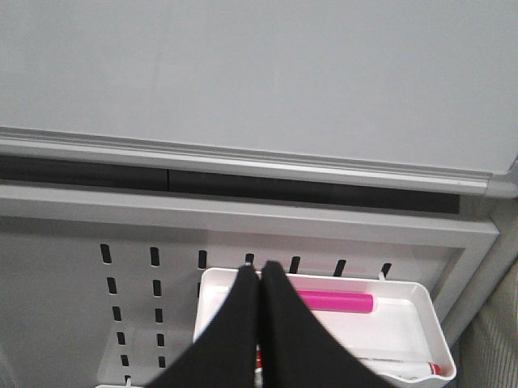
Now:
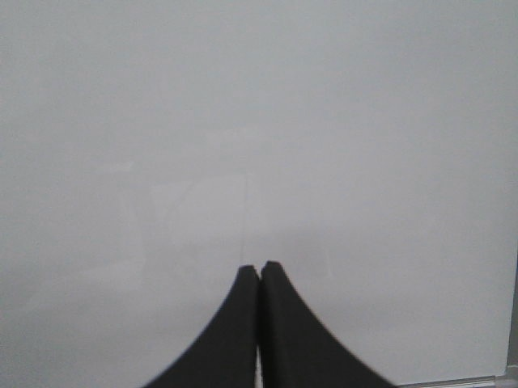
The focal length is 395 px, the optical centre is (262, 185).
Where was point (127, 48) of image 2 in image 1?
out of view
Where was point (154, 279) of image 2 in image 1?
out of view
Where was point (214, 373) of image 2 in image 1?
on the gripper
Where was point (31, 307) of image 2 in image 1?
out of view
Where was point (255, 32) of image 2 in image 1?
out of view
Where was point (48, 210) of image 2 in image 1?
out of view
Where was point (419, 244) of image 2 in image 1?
out of view
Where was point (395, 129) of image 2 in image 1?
out of view
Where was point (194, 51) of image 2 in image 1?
out of view
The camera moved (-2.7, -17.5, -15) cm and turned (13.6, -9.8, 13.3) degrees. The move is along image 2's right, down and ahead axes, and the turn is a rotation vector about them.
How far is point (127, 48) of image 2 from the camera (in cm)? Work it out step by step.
Same point in image 1: out of view, so can't triangulate
Depth ≈ 27.8 cm
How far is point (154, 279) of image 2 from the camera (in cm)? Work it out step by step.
Same point in image 1: out of view, so can't triangulate
Depth ≈ 35.1 cm
